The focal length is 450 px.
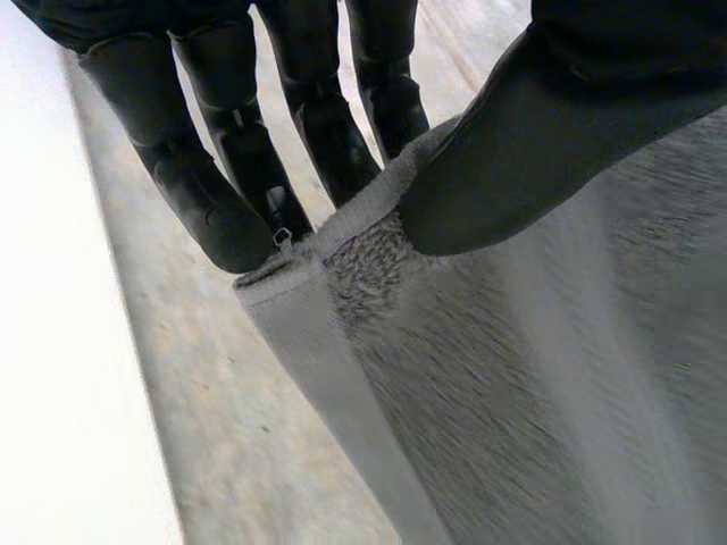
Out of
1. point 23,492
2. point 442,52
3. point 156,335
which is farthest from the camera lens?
point 442,52

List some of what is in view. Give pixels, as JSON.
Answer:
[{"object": "towel", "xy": [511, 397]}]

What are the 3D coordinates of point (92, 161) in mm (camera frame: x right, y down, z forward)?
(-369, -156, 600)

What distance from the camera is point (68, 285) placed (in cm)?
51.4

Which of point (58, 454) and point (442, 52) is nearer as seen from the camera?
point (58, 454)

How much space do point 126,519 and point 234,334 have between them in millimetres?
219

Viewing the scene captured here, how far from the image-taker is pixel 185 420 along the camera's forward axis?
51.4 centimetres

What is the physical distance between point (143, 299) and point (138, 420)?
0.147 m

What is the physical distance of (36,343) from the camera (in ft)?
1.569

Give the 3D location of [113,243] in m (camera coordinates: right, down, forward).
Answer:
(-0.324, -0.042, 0.571)

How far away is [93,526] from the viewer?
446 millimetres

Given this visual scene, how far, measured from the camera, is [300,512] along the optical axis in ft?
1.616

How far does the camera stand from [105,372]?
1.634 feet

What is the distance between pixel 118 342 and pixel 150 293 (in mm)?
70

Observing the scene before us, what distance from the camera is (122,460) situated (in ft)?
1.560

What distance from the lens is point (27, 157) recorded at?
54.1 centimetres

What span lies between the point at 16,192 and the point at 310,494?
19.36 inches

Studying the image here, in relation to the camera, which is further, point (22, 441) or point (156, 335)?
point (156, 335)
